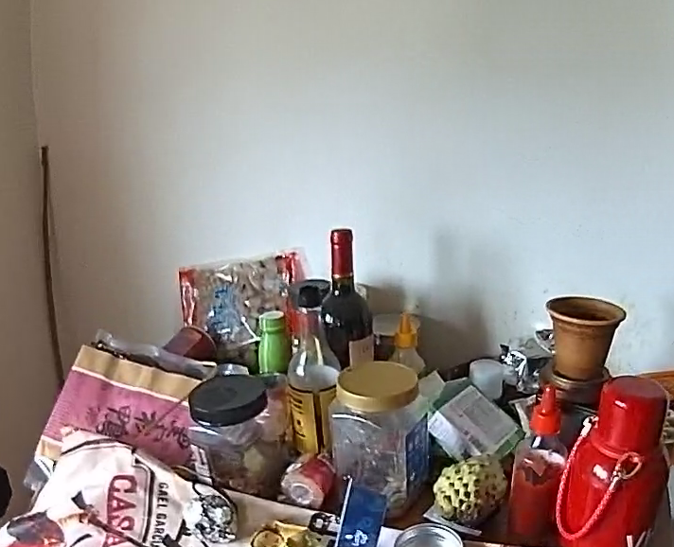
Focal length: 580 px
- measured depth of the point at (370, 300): 91.2 centimetres
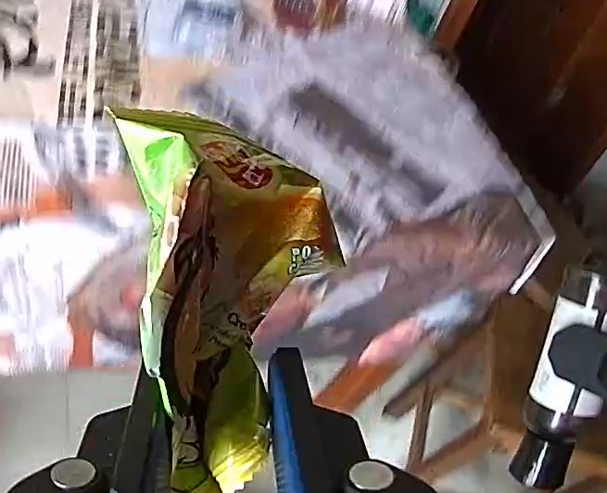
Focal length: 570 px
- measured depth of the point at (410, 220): 45.6 centimetres
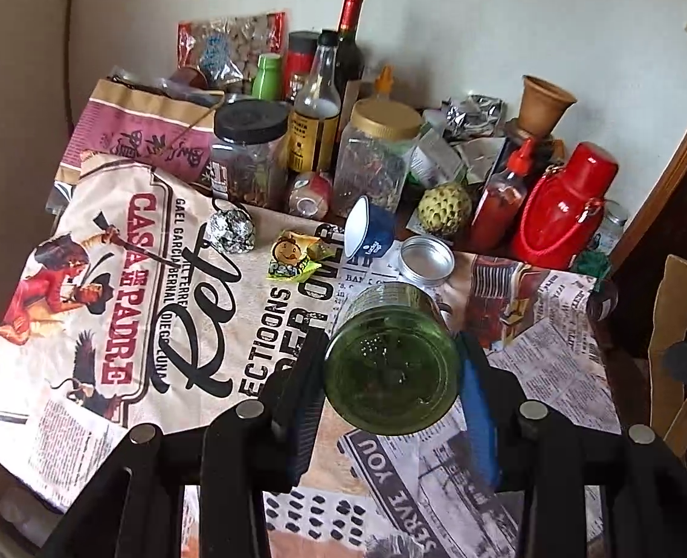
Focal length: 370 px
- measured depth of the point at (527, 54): 54.2 centimetres
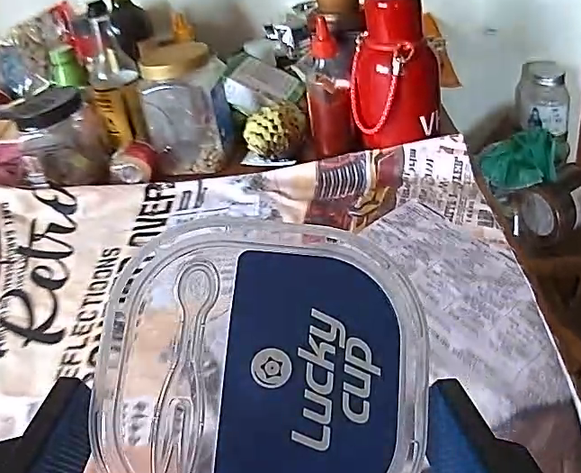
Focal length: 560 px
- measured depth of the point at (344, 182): 63.8 centimetres
